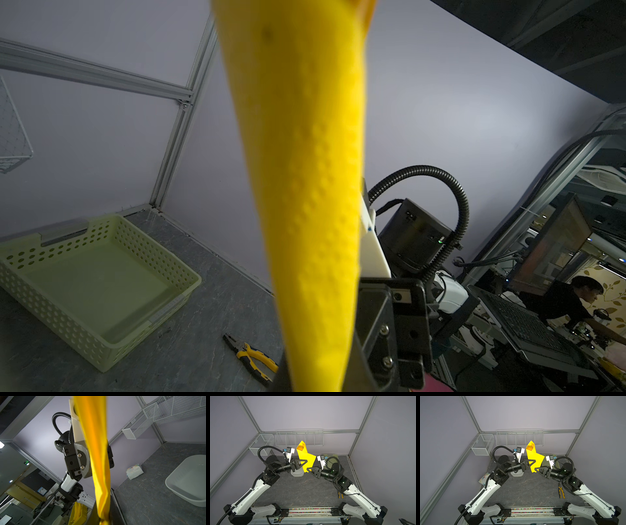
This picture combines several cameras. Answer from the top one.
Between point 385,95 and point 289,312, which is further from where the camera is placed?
point 385,95

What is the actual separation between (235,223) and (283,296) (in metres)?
0.769

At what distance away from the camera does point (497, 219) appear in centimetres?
64.1

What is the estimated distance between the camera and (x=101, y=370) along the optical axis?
0.391 meters

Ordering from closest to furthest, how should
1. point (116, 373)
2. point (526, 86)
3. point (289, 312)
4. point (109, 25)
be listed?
point (289, 312) → point (116, 373) → point (109, 25) → point (526, 86)

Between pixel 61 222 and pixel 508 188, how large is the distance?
119.8cm

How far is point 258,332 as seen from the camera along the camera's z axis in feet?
2.002

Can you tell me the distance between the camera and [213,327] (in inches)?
22.05

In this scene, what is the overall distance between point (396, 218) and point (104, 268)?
68.5cm

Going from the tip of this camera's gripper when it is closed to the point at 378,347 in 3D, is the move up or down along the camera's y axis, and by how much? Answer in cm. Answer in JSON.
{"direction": "down", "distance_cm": 4.0}

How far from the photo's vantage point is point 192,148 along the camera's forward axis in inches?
29.87

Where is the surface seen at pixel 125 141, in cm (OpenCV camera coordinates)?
(-53.0, -13.4, 60.6)

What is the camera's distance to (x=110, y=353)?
1.212 ft

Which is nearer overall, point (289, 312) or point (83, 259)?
point (289, 312)

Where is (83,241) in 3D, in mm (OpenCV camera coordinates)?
(-562, 110, 527)

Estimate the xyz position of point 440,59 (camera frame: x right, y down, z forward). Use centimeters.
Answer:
(33.0, -33.4, 59.1)

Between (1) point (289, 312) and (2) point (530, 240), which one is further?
(2) point (530, 240)

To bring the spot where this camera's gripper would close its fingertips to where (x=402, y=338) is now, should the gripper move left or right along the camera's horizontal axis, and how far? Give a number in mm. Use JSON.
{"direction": "right", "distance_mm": 67}

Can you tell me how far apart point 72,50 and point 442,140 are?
85.8 centimetres

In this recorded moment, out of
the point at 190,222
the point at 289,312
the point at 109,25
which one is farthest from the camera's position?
the point at 190,222

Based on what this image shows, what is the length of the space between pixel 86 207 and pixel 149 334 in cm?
38.7

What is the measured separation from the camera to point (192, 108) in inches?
28.31

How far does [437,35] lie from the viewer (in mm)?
583

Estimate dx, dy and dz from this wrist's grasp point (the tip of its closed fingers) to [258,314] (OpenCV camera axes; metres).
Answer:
(-0.172, 0.290, 0.565)

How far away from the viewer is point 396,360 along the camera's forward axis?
0.496 feet

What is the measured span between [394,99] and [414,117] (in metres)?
0.074

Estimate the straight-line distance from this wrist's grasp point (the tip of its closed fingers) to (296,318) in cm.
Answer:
3.4
